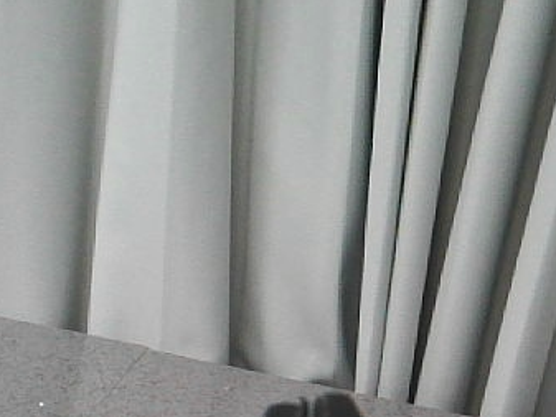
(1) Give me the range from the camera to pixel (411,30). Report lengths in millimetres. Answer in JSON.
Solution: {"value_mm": 661}
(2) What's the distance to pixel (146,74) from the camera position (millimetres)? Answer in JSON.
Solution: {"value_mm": 668}
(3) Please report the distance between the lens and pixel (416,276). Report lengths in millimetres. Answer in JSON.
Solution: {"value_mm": 695}
